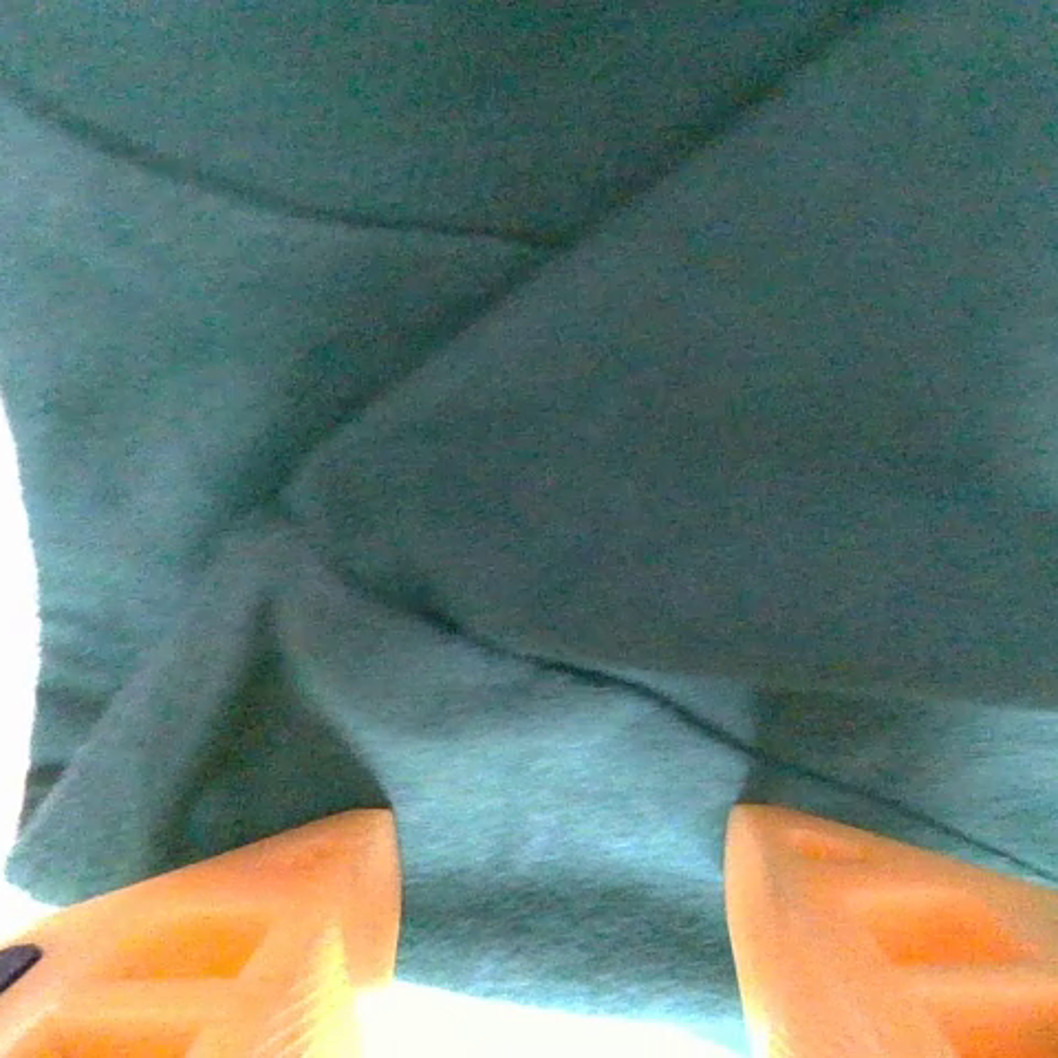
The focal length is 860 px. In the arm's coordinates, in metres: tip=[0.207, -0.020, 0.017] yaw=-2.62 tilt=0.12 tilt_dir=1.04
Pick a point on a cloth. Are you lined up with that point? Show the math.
Cloth: at (578, 428)
Going straight down, the gripper lands at: (561, 844)
Gap right in the image: about 0.002 m
Gap up in the image: about 0.047 m
Image right, in the arm's axes = (cos(yaw), sin(yaw)) = (cos(-2.62), sin(-2.62)) = (-0.867, -0.498)
Image up, in the arm's axes = (-sin(yaw), cos(yaw)) = (0.498, -0.867)
Move = gap right * image right + gap up * image up = 0.002 * (-0.867, -0.498) + 0.047 * (0.498, -0.867) = (0.022, -0.042) m
New position = tip + move = (0.207, -0.020) + (0.022, -0.042) = (0.229, -0.062) m
Distance to move = sqrt(0.022^2 + (-0.042)^2) = 0.047 m
Lined up (within 0.02 m)? 0.047 >= 0.02, so no
